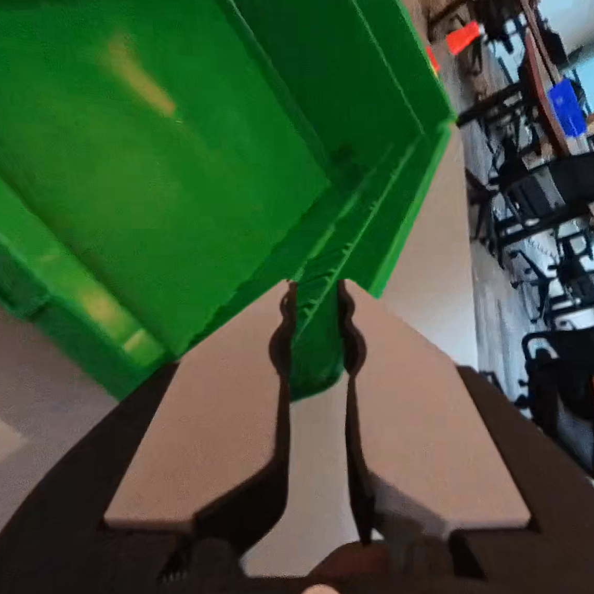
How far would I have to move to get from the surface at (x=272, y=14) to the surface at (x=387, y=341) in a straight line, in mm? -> 297 mm
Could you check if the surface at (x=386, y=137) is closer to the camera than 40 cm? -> yes
